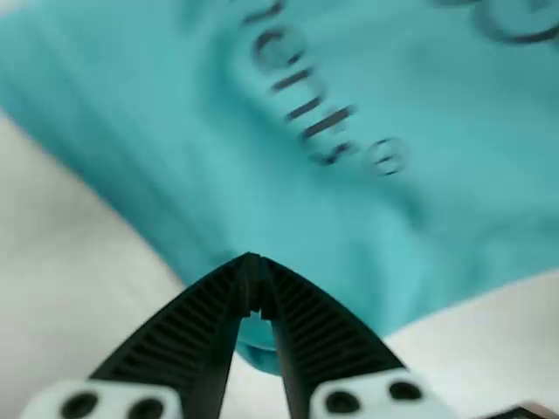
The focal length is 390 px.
Ranking pixel x=7, y=63 and pixel x=453, y=340 by depth, the farther comes out as pixel x=453, y=340.
Looking through the camera, pixel x=153, y=405 is about 7.2 centimetres away.
Pixel x=431, y=347 appears at a camera distance of 18.6 centimetres.
